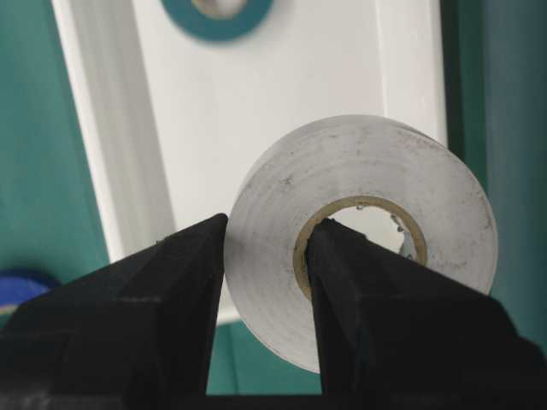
> From the camera, how far is the white tape roll near (367, 162)? Answer in a sentence.
In this image, the depth of the white tape roll near (367, 162) is roughly 13.4 cm.
> Can you tell if the surface at (227, 307) is more than 20 cm away from the camera? Write 1 for yes and 0 for no.
1
> Depth comparison between the surface at (291, 175) and the surface at (442, 323): which is farther? Answer in a sentence.
Depth comparison of the surface at (291, 175) and the surface at (442, 323): the farther is the surface at (291, 175).
